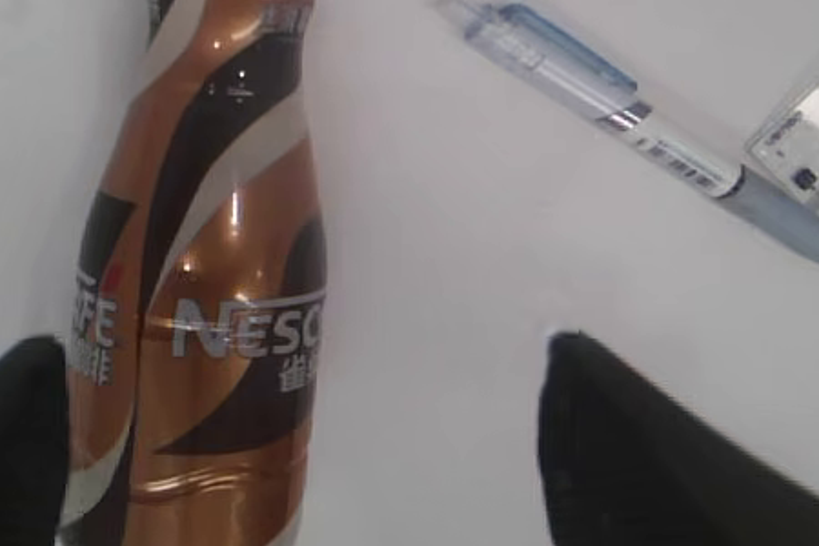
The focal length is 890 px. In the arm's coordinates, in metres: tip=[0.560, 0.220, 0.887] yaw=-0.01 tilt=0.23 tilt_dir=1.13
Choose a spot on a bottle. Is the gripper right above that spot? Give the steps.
Bottle: at (217, 284)
Where the gripper would land: (269, 264)
Error right in the image ≈ -0.011 m
Error up in the image ≈ -0.003 m
Image right, in the arm's axes = (cos(yaw), sin(yaw)) = (cos(-0.01), sin(-0.01)) = (1.000, -0.010)
Image up, in the arm's axes = (-sin(yaw), cos(yaw)) = (0.010, 1.000)
Move = error right · image right + error up · image up = -0.011 · (1.000, -0.010) + (-0.003) · (0.010, 1.000) = (-0.011, -0.003) m
Target = tip + move = (0.560, 0.220) + (-0.011, -0.003) = (0.549, 0.217) m
Length of the move = √((-0.011)² + (-0.003)²) = 0.011 m
Lined up (within 0.02 m)? 0.011 < 0.02, so yes
